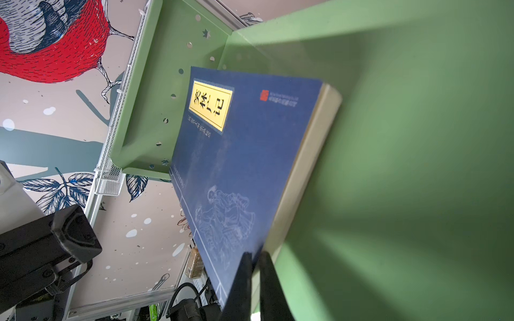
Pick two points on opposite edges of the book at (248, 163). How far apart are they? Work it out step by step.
Real span ~ 13.0 cm
Endpoints: (218, 300), (268, 75)
Span in the image = sqrt((268 - 218)**2 + (300 - 75)**2) = 230 px
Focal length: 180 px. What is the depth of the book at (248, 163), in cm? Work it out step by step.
Depth = focal length * real span / span in the image = 180 * 13.0 / 230 = 10.2 cm
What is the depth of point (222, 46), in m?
0.23
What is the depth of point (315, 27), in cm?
11.9
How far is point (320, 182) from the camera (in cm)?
9.7
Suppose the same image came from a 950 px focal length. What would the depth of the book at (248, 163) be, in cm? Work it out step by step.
Depth = focal length * real span / span in the image = 950 * 13.0 / 230 = 53.7 cm
